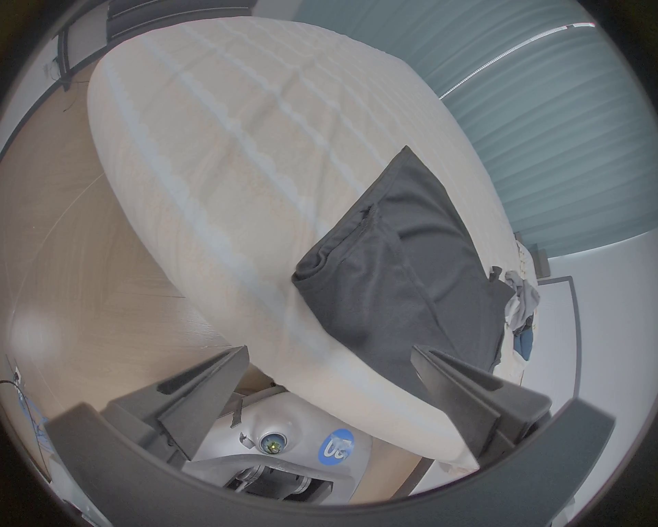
> From the camera, how far is the spot at pixel (278, 260), in inches? Tell me briefly.
Along the camera's viewing axis, the spot at pixel (278, 260) is 5.3 inches out.
> How far is the spot at pixel (293, 101) from where the picture was taken, in inches? Tell me briefly.
The spot at pixel (293, 101) has a depth from the camera of 6.7 inches.
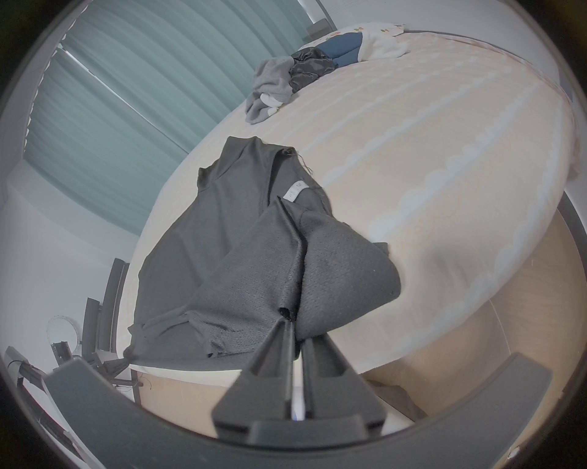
> From the camera, how far is the spot at pixel (259, 151), in inches? Tell me briefly.
Along the camera's viewing axis, the spot at pixel (259, 151) is 9.7 inches out.
> How far is the spot at pixel (326, 182) from where the picture was taken, in inches? Tell me briefly.
The spot at pixel (326, 182) has a depth from the camera of 6.0 inches.
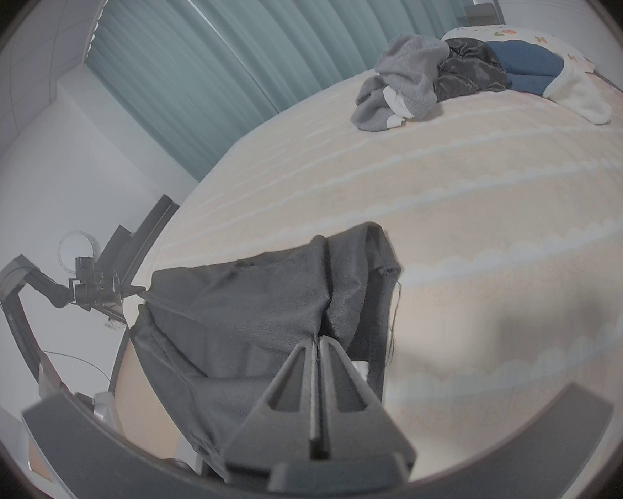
> From the camera, how far is the spot at pixel (179, 106), in inches? Tell me briefly.
Along the camera's viewing axis, the spot at pixel (179, 106) is 51.8 inches out.
> How far is the spot at pixel (181, 295) from where the picture was taken, in inches? Tell me briefly.
The spot at pixel (181, 295) has a depth from the camera of 10.5 inches.
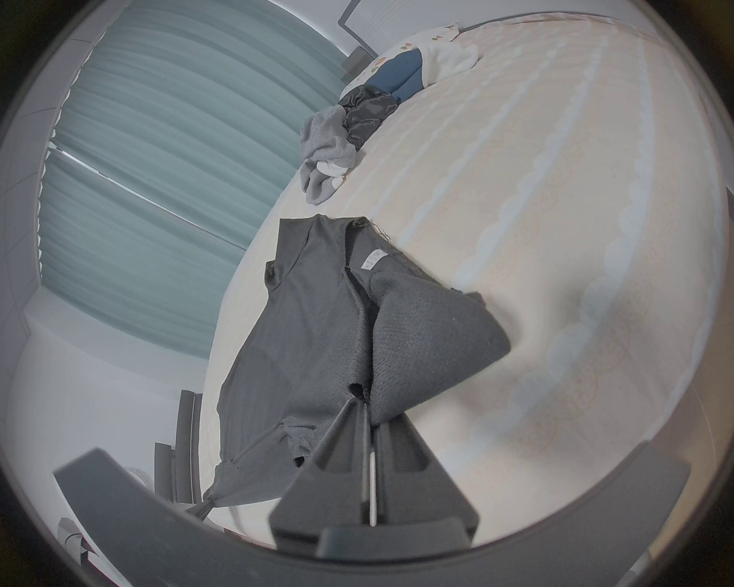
> From the camera, how far is the spot at pixel (415, 196), in inches? Tell me briefly.
Along the camera's viewing axis, the spot at pixel (415, 196) is 7.6 inches out.
> How far is the spot at pixel (458, 140) from where the picture was taken, in inches? Tell me briefly.
The spot at pixel (458, 140) has a depth from the camera of 7.0 inches.
